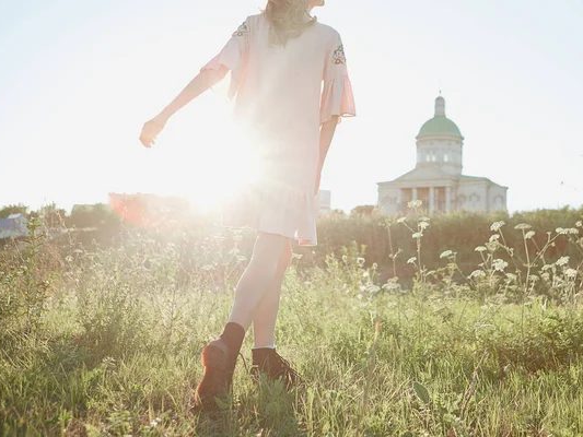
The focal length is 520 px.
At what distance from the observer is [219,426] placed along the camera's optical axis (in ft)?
6.93

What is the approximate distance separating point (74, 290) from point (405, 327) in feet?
8.60

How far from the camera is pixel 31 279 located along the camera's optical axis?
11.1 ft

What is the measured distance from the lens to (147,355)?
114 inches

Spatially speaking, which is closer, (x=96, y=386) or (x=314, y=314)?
(x=96, y=386)

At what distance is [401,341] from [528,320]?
0.84 meters

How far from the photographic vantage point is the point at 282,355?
3.18m

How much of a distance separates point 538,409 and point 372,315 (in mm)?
1656

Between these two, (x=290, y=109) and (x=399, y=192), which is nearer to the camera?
(x=290, y=109)

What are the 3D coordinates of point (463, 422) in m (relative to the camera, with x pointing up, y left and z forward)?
(-0.77, -0.65, 1.96)

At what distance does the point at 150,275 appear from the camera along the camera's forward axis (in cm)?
393

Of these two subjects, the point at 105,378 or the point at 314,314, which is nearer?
the point at 105,378

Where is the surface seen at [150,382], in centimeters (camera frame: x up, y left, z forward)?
(-76, 65, 243)

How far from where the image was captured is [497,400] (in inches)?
91.9

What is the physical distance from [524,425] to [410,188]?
200ft

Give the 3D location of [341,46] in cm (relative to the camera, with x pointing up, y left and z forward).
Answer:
(89, -26, 270)

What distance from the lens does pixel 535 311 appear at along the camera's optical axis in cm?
366

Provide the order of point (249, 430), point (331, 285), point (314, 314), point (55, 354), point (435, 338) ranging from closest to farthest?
1. point (249, 430)
2. point (55, 354)
3. point (435, 338)
4. point (314, 314)
5. point (331, 285)

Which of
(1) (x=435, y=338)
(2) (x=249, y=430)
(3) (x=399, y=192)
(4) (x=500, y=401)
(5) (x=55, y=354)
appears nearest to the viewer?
(2) (x=249, y=430)

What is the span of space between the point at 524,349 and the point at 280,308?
222 centimetres

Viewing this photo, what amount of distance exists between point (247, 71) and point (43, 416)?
70.3 inches

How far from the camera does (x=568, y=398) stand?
2511 millimetres

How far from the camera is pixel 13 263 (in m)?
4.51
